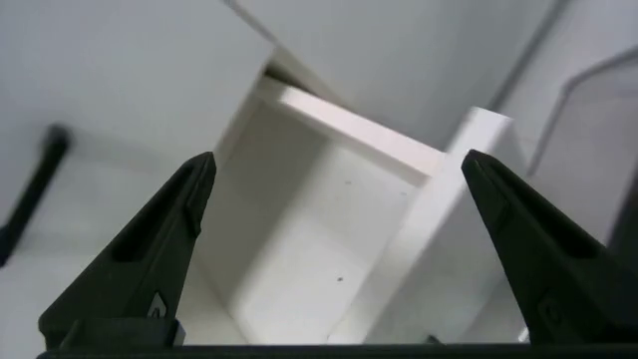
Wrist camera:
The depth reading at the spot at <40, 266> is 24.7 cm.
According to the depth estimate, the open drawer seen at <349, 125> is 27.4 cm from the camera.
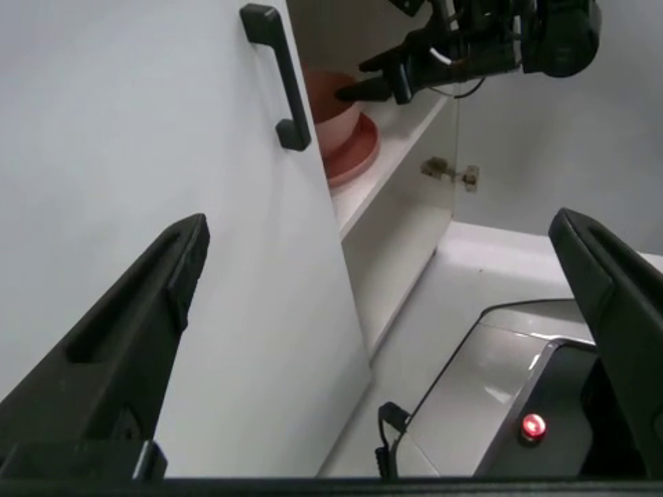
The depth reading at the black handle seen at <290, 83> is 30.1 cm.
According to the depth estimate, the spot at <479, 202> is 81.8 cm from the camera.
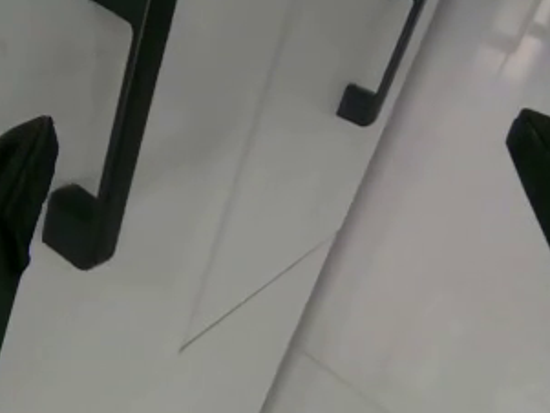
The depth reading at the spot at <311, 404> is 69.8 cm.
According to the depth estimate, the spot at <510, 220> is 52.1 cm from the camera.
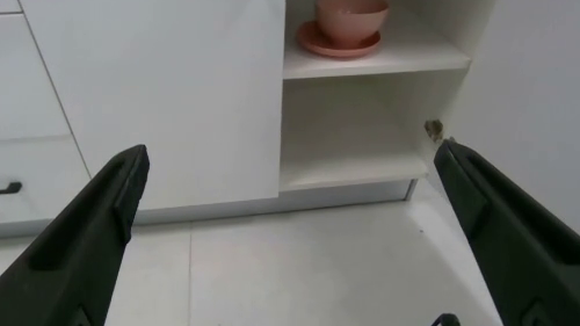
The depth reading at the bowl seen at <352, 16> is 70.9 cm.
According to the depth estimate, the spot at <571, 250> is 8.4 cm from the camera.
